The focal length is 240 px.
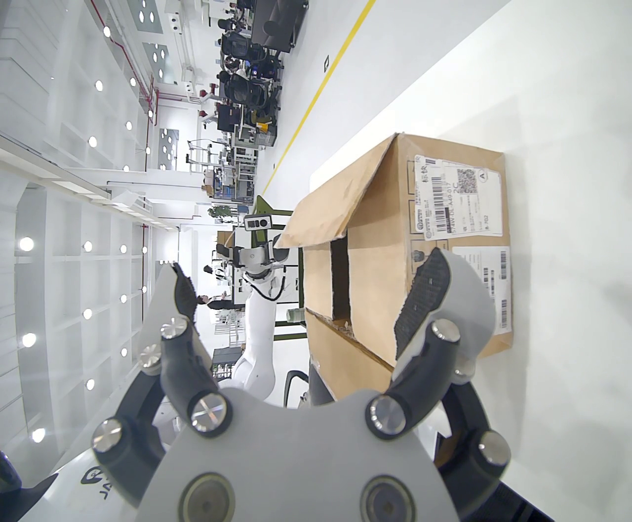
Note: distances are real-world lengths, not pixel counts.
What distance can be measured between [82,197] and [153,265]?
2.541 metres

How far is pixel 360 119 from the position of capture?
1.763 metres

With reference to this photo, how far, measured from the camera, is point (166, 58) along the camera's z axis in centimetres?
529.1

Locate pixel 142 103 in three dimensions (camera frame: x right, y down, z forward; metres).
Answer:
(-4.200, -3.813, 5.749)

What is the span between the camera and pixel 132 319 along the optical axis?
607.6cm

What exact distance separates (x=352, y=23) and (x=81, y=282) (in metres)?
6.188

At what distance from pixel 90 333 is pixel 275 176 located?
4998mm

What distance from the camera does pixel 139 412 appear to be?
64 mm

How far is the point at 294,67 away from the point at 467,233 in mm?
4374

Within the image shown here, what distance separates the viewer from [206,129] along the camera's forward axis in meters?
5.775

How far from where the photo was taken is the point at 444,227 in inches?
9.25

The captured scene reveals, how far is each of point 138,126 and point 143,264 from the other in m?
3.662

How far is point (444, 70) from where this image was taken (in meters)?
0.334

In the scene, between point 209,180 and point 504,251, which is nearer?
point 504,251

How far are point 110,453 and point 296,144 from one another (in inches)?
143.05

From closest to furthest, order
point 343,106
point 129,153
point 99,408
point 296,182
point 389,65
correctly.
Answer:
point 389,65
point 343,106
point 296,182
point 99,408
point 129,153

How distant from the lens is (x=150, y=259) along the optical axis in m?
6.596

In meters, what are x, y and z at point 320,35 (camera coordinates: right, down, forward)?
(0.163, -2.444, 2.511)

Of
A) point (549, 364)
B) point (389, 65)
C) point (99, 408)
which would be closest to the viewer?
point (549, 364)

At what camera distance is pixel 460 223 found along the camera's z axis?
0.795ft

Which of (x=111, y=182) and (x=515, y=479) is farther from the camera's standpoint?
(x=111, y=182)

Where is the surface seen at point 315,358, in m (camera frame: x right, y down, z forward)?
(0.016, 0.213, 0.467)
